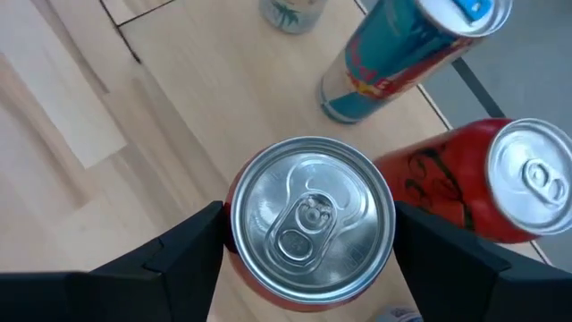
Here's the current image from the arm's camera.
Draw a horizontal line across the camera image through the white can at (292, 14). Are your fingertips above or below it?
below

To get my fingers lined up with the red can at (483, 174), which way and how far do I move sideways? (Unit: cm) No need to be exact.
right by 8

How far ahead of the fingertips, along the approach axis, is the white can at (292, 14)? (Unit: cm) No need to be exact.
16

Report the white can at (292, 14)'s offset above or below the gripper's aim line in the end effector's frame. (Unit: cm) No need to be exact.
up by 9

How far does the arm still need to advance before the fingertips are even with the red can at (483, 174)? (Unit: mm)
25

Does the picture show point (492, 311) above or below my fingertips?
below

